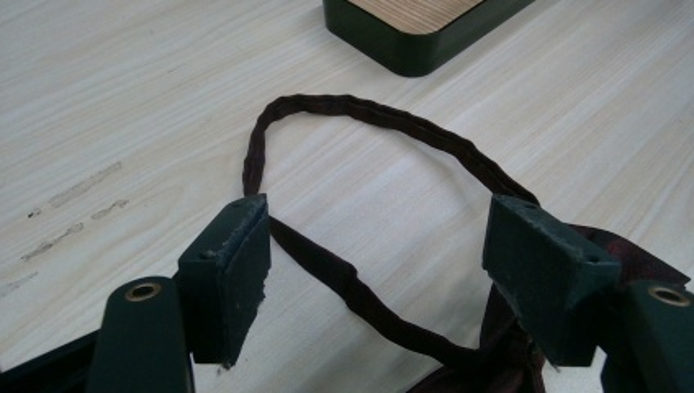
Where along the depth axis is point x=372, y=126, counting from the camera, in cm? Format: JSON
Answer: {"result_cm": 20.7}
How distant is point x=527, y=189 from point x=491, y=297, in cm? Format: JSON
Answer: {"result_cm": 6.4}
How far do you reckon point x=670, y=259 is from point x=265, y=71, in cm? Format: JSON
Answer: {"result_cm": 24.1}
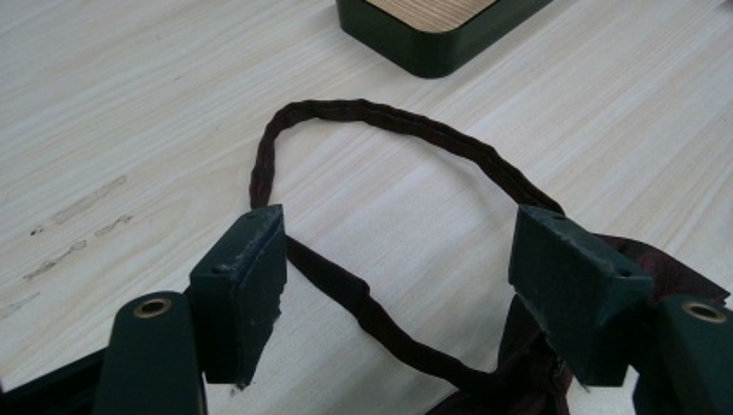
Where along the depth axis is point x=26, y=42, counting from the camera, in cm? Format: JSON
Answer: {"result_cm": 27.3}
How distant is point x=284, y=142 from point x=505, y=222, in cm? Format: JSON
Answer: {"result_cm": 12.1}
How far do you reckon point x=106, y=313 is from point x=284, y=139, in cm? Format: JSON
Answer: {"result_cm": 11.7}
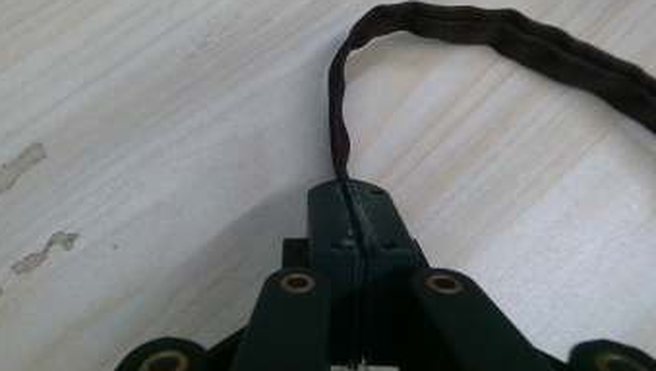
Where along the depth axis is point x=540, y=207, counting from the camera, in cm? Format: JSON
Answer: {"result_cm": 12.0}
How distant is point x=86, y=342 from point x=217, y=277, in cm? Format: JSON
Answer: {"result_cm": 3.7}
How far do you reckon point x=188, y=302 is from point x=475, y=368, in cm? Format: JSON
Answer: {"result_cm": 7.7}
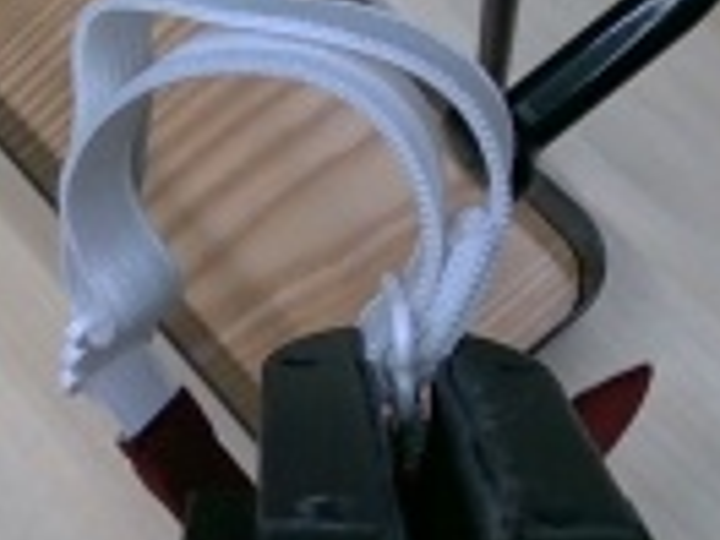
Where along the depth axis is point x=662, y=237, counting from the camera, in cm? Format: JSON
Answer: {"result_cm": 33.0}
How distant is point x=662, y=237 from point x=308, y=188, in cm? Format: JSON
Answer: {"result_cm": 9.7}
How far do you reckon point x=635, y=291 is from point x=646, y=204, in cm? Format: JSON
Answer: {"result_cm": 2.5}
